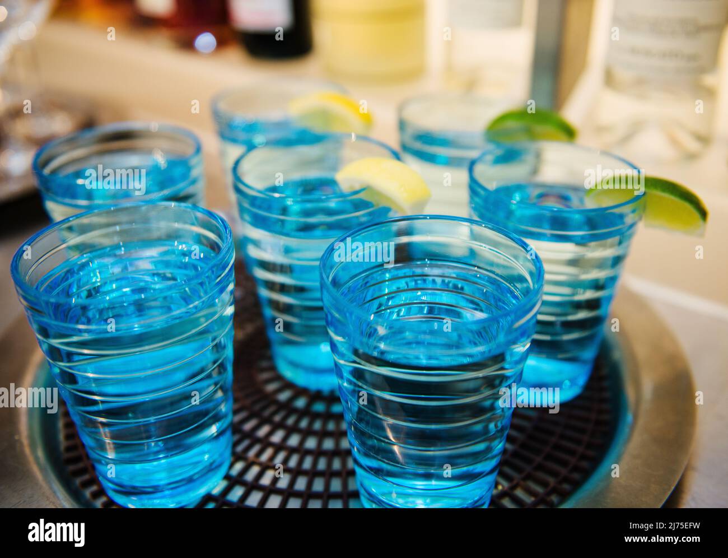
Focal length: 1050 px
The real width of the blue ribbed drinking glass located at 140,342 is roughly 7.4 centimeters.
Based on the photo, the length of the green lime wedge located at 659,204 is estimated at 5.1 centimeters.
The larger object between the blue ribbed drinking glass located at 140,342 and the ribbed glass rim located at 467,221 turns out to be the blue ribbed drinking glass.
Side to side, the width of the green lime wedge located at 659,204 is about 2.0 centimeters.
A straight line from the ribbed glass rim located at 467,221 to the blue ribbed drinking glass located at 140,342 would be 13.4 centimeters long.
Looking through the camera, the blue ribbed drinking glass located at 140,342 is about 38.5 centimeters away.
